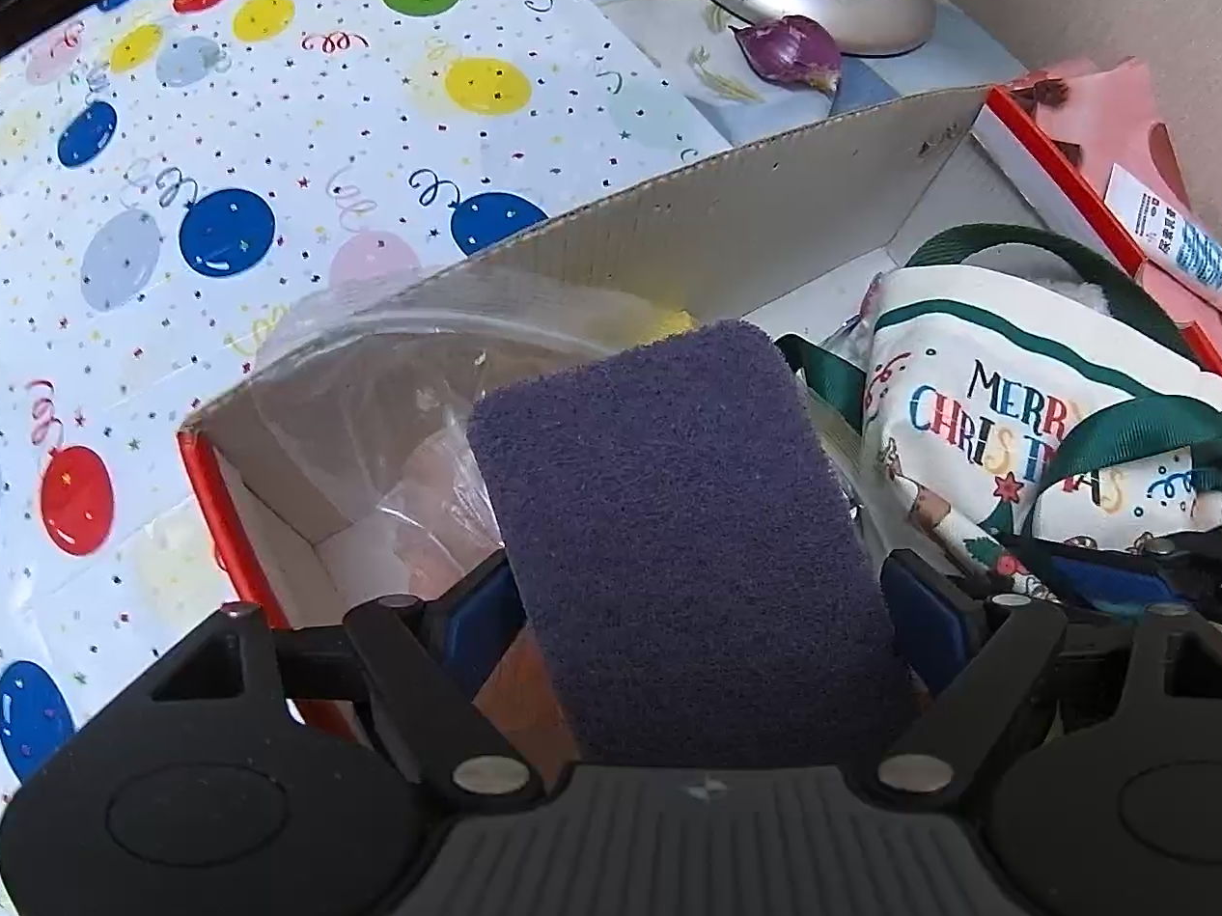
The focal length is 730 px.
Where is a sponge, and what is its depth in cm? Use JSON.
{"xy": [698, 589], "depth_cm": 12.7}
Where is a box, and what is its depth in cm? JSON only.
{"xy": [778, 232], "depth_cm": 24.7}
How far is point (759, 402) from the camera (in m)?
0.14
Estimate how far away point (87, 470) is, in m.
0.20
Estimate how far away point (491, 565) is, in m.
0.13
